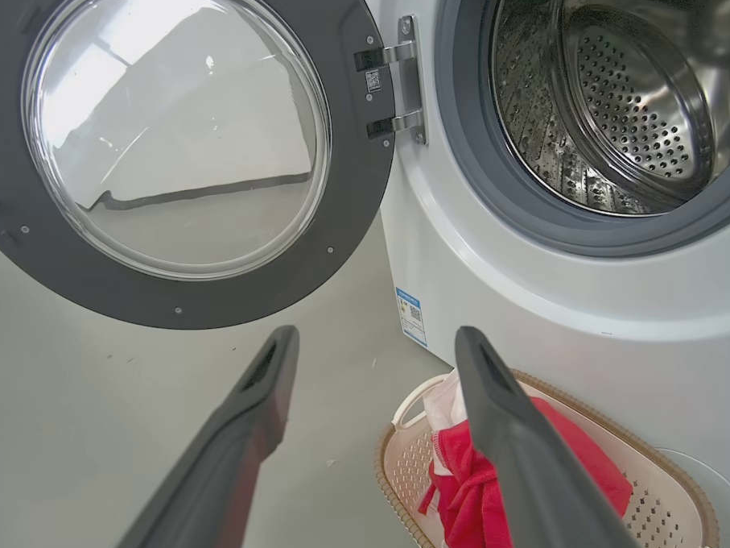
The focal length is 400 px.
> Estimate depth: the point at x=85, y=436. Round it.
about 76 centimetres
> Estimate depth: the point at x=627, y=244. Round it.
about 37 centimetres
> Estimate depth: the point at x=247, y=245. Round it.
about 48 centimetres
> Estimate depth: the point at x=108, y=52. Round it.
about 36 centimetres
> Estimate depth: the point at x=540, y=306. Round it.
about 47 centimetres
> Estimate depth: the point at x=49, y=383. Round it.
about 94 centimetres
